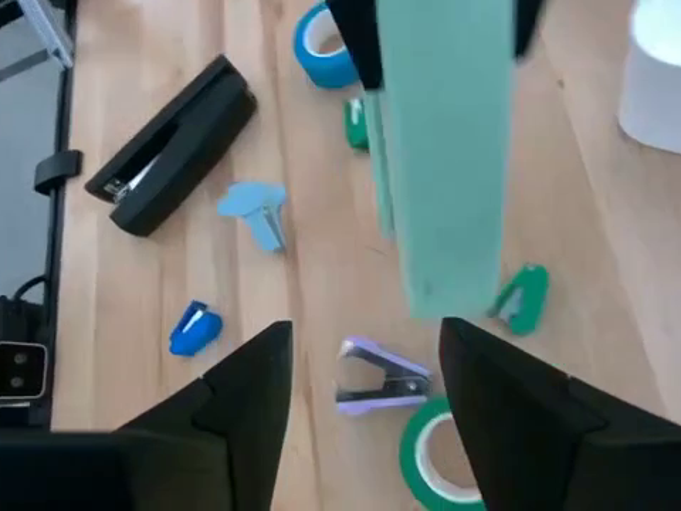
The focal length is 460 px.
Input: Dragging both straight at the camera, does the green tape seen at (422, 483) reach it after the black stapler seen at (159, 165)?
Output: No
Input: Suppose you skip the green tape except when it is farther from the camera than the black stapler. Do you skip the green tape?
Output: Yes
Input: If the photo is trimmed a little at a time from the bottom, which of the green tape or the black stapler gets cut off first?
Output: The green tape
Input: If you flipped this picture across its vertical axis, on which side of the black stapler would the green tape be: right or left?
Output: Left
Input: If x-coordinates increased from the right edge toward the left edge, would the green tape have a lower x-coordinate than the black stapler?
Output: Yes
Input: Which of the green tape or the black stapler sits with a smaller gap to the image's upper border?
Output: The black stapler
